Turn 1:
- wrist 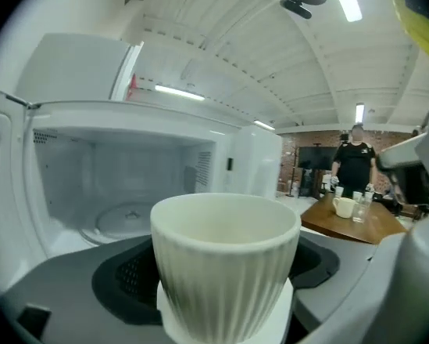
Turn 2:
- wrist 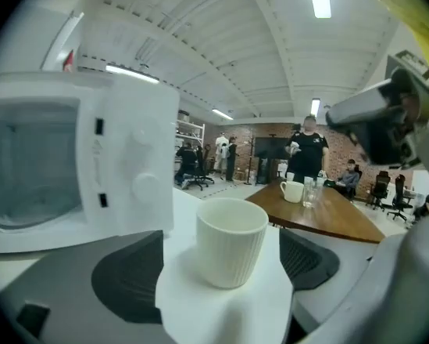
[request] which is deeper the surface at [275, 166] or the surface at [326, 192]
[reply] surface at [275, 166]
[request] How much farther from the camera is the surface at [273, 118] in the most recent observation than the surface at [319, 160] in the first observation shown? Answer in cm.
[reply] 132
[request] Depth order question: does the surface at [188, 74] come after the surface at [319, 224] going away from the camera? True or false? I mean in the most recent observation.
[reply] True
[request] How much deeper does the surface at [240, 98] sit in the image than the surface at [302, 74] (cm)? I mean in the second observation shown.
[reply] 156
